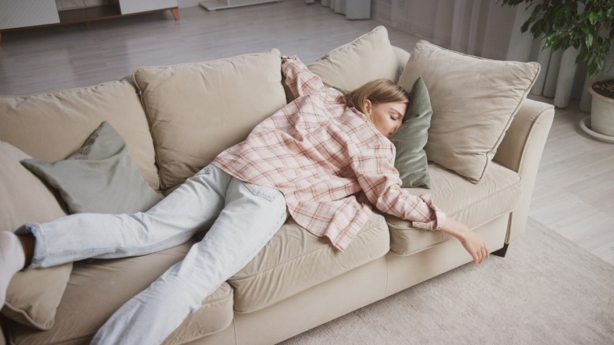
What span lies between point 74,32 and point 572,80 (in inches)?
162

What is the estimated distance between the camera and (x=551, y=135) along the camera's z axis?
2.99 meters

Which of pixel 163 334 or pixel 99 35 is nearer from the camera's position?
pixel 163 334

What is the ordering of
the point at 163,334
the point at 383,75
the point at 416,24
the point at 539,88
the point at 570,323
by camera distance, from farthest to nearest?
the point at 416,24
the point at 539,88
the point at 383,75
the point at 570,323
the point at 163,334

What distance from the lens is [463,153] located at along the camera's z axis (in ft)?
6.03

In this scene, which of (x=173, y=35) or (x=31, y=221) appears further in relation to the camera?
(x=173, y=35)

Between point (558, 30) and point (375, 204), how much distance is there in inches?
70.1

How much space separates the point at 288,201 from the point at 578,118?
2.31 meters

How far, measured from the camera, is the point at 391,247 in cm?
170

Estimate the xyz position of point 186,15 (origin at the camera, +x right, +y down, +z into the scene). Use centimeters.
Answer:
(-120, -157, 533)

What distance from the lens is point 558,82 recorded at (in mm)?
3247

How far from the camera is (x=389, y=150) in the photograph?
5.77 ft

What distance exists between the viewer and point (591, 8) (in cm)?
262

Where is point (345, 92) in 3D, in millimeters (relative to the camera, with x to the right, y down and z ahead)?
(144, -299, 1998)

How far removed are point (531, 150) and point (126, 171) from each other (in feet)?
4.48

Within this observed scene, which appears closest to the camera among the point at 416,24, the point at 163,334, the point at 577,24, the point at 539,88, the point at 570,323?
the point at 163,334

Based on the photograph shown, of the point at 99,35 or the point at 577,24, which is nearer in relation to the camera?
the point at 577,24

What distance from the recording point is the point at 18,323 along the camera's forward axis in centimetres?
129

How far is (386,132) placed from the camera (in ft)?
6.20

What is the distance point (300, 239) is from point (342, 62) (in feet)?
2.76

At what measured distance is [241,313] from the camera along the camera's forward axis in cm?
151

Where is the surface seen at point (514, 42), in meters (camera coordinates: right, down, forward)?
(1.36, -0.85, 3.51)

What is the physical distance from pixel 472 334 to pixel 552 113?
2.65 feet
